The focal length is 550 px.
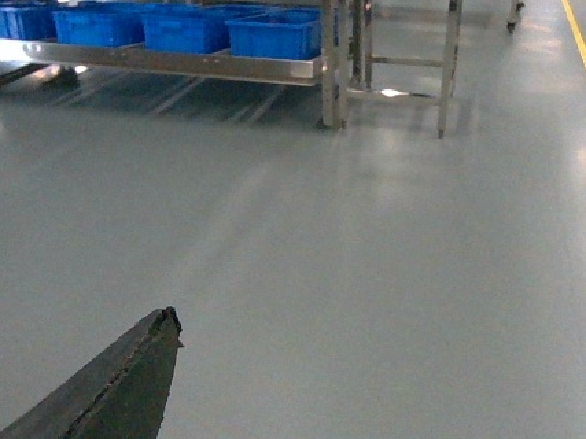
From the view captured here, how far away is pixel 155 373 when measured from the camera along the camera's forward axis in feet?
0.30

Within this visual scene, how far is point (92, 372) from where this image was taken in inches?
3.33

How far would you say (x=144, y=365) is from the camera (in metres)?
0.09

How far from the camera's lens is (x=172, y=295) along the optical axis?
1653 millimetres

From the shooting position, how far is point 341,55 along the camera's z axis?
242.6 cm

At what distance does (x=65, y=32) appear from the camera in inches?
103.57

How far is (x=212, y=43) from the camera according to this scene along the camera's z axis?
2546mm

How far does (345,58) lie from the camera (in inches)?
96.22
